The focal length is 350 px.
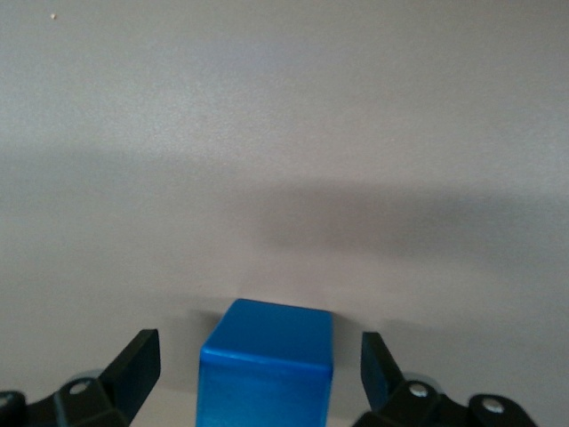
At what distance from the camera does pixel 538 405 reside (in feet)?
0.530

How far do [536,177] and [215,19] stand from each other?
15.7 centimetres

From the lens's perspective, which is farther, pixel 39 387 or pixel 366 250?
pixel 39 387

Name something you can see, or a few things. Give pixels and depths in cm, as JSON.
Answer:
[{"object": "bright blue plain cube", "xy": [266, 364], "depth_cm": 12.6}]

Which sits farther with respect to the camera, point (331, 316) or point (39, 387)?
point (39, 387)

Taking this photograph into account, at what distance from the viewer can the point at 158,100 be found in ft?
0.528

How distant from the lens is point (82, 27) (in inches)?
6.29

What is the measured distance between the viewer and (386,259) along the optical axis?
0.524 feet

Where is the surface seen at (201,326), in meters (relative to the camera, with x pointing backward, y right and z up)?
(-0.175, -0.044, -0.057)

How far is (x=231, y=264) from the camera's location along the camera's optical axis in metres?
0.168

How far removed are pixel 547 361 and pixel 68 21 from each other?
274 millimetres

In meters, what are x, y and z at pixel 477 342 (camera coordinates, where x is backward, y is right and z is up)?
(-0.161, 0.090, -0.060)

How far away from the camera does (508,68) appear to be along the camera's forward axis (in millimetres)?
143

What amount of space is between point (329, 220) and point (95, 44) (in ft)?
0.451

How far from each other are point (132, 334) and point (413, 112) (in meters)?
0.177

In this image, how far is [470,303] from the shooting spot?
0.158m

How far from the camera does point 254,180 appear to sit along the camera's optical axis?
0.161m
